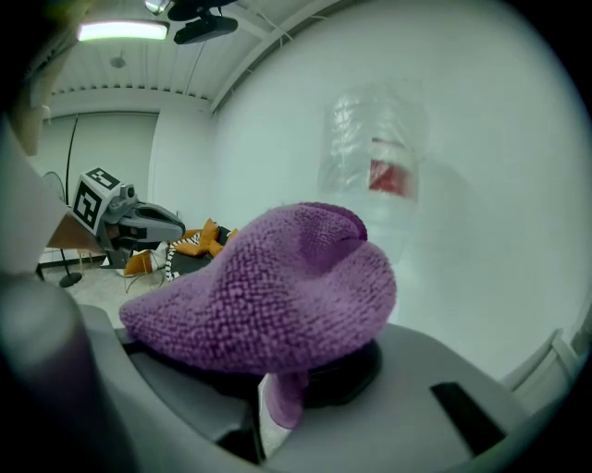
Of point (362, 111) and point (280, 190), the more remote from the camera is point (280, 190).
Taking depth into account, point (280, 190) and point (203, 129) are 9 feet apart.
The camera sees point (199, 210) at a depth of 8 feet.
